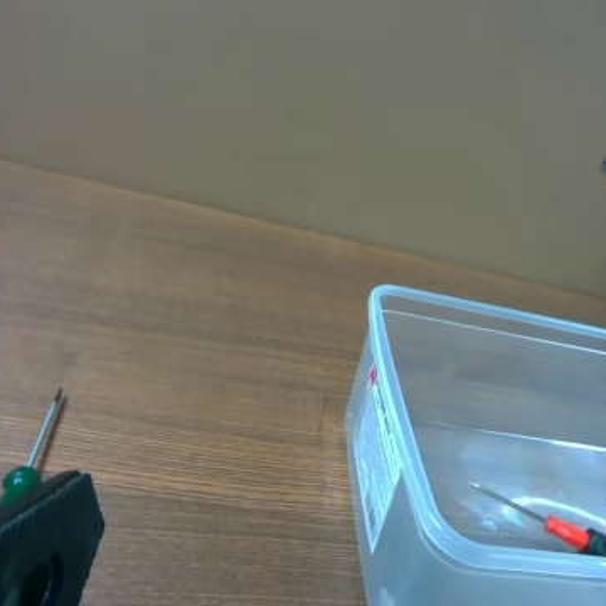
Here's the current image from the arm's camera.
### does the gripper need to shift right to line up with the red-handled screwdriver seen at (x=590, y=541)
yes

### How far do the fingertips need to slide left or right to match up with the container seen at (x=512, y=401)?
Something like 10.7 cm to the right.

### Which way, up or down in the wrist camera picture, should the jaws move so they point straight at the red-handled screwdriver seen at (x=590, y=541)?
Move down in the image.

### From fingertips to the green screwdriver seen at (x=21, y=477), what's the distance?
Looks like 23.1 cm.

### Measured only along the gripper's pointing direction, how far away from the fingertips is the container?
24.9 cm or so.

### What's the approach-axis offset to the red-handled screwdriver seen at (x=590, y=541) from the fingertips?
That'd be 16.4 cm.

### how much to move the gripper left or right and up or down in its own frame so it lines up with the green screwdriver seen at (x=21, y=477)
It's 16.0 cm to the left and 11.3 cm down in the gripper's frame.

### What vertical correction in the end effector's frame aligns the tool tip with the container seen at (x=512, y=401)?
For the arm to point straight at the container seen at (x=512, y=401), its up/down shift in the tool frame is 16.1 cm down.

